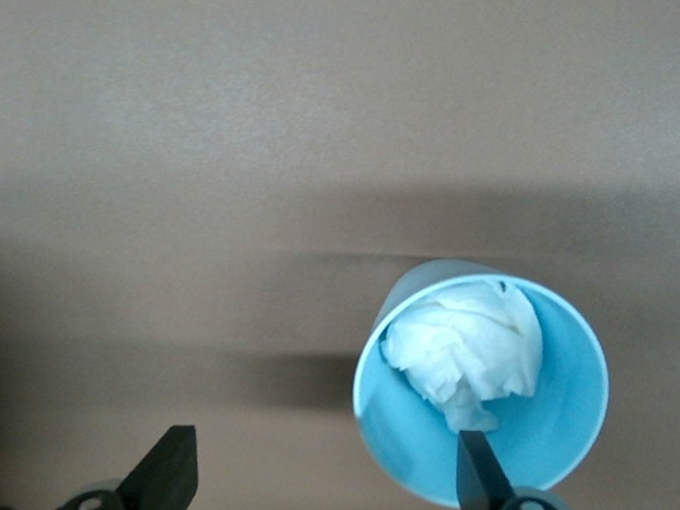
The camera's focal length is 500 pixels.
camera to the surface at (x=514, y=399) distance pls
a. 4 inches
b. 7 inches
b
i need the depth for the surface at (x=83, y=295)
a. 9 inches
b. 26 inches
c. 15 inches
a
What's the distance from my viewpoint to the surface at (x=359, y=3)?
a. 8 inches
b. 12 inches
a
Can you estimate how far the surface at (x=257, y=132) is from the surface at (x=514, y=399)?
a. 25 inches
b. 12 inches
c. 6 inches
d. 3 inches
c
